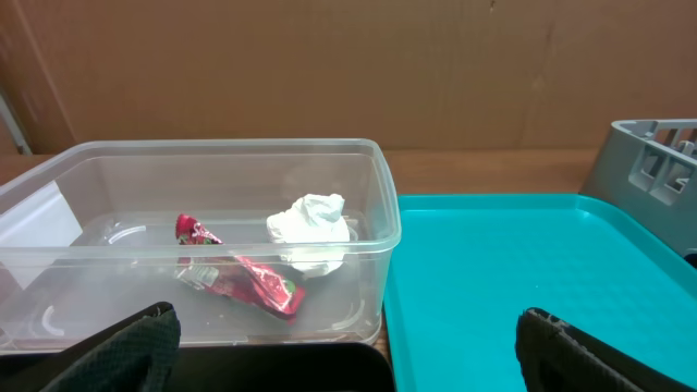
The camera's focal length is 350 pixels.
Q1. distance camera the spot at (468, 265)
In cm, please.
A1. Roughly 36.0cm.

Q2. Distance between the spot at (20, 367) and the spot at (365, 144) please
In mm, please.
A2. Estimated: 315mm.

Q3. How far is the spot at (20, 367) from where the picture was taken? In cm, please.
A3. It's roughly 22.4cm from the lens.

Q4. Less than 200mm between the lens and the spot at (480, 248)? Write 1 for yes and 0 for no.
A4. 0

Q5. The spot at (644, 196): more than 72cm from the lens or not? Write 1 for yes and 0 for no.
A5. 0

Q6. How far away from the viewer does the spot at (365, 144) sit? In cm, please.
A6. Roughly 37.1cm.

